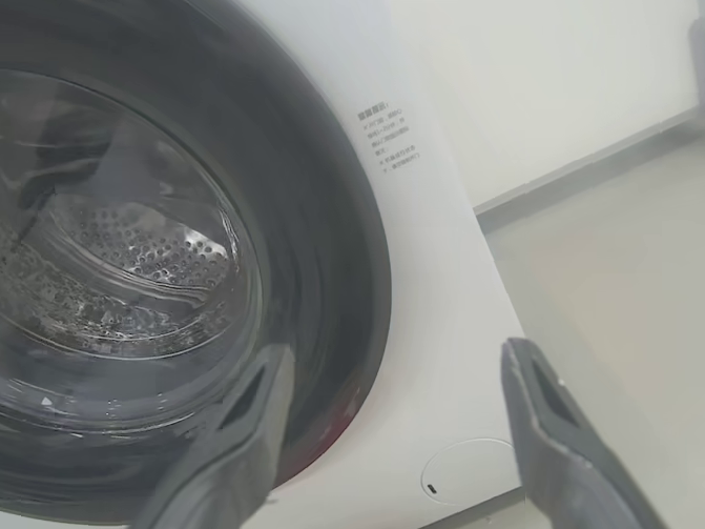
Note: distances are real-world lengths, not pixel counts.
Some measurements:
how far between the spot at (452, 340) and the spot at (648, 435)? It comes to 10.8 inches.
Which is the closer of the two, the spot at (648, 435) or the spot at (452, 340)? It's the spot at (452, 340).
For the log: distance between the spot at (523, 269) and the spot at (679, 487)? Close to 19.8 inches.
